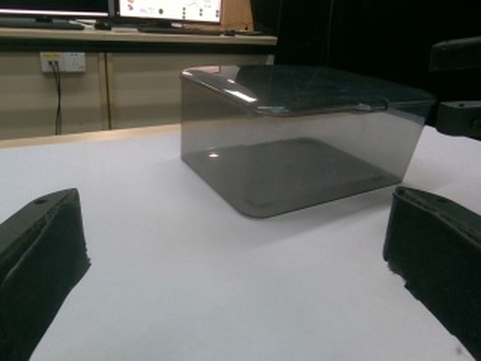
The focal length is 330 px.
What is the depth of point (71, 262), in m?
0.09
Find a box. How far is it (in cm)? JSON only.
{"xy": [301, 133], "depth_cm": 26.7}
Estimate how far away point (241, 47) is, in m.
1.46
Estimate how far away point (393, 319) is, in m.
0.20
